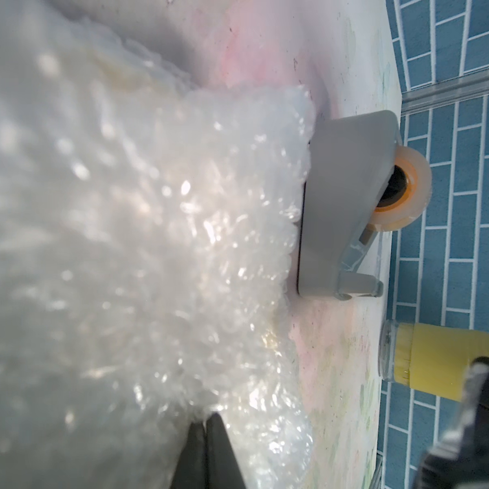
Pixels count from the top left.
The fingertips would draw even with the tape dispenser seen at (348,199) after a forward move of 11 centimeters.
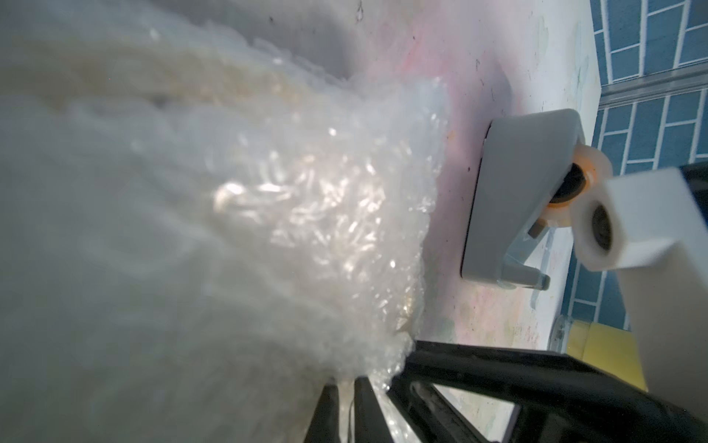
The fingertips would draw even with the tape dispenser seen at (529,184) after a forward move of 9 centimeters.
